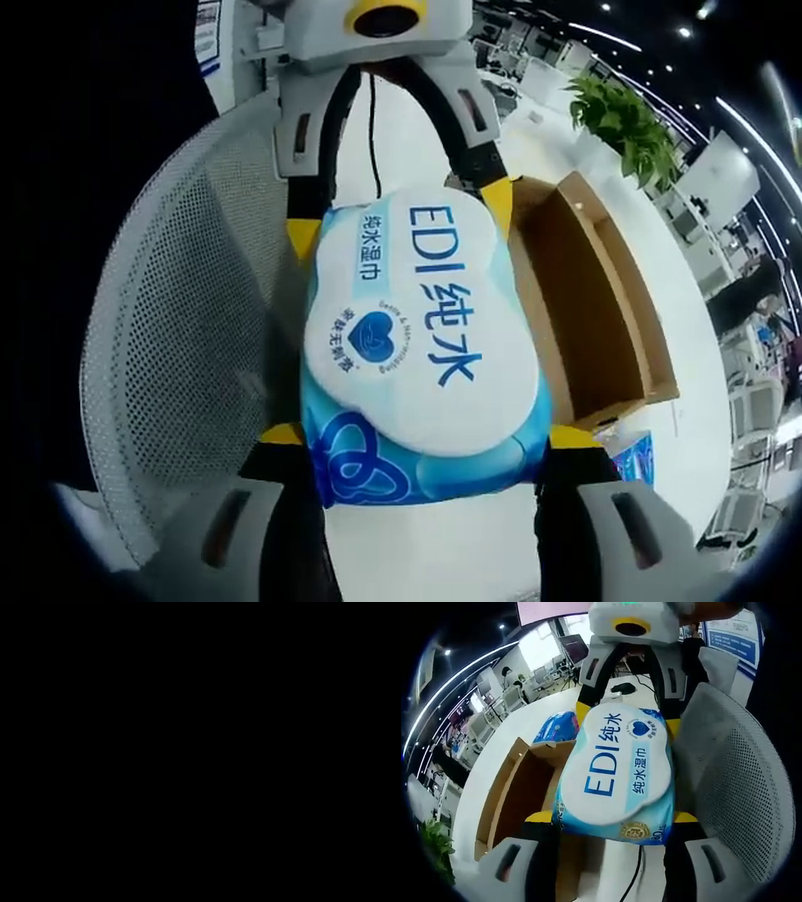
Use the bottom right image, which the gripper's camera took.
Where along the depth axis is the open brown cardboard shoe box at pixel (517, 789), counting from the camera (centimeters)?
22.2 cm.
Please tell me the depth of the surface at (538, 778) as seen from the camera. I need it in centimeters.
28.1 cm.
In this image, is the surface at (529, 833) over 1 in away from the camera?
Yes.
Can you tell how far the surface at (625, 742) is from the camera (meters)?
0.100 m.
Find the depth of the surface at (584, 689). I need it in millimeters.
138 mm.
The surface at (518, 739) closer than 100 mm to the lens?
No.
